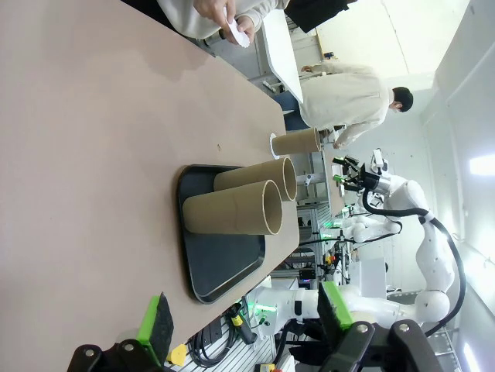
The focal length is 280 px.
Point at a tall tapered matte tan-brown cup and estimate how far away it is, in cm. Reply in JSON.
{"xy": [248, 209], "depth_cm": 41.0}
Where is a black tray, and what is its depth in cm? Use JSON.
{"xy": [219, 260], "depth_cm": 57.0}
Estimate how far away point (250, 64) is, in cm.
160.8
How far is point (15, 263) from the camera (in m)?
0.210
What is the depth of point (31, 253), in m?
0.230
